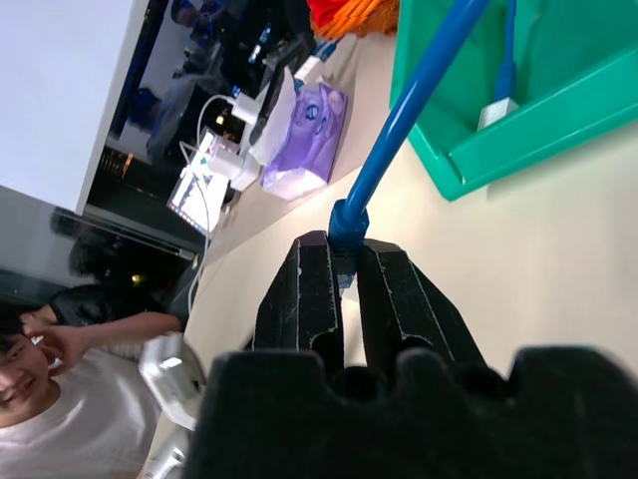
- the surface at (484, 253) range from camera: 220mm
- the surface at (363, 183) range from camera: 85mm
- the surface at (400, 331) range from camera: 68mm
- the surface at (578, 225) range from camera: 180mm
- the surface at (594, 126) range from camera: 166mm
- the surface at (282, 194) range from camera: 457mm
